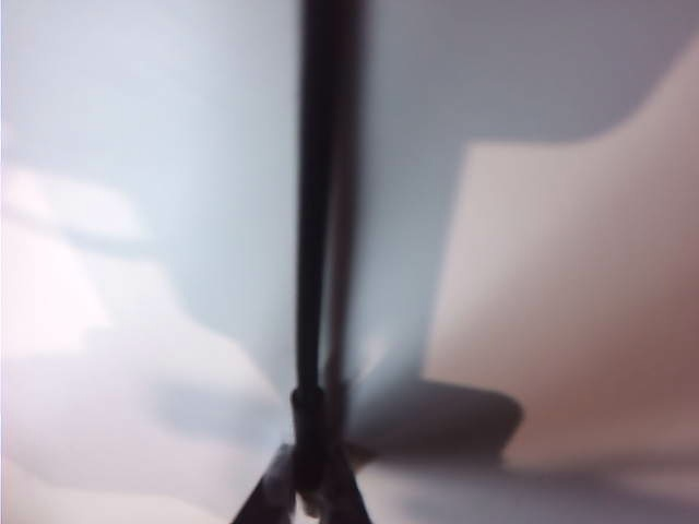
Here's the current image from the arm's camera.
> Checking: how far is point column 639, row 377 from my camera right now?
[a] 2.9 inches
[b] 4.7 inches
[a]
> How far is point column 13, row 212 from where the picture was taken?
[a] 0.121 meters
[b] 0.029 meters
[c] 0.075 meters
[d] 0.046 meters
[c]
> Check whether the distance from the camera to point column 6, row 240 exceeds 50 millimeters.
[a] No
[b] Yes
[b]
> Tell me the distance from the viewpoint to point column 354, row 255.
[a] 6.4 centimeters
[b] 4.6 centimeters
[a]
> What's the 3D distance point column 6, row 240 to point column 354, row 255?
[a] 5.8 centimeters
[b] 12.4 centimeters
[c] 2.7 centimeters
[a]
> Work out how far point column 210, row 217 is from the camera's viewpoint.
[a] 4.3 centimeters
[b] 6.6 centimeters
[b]
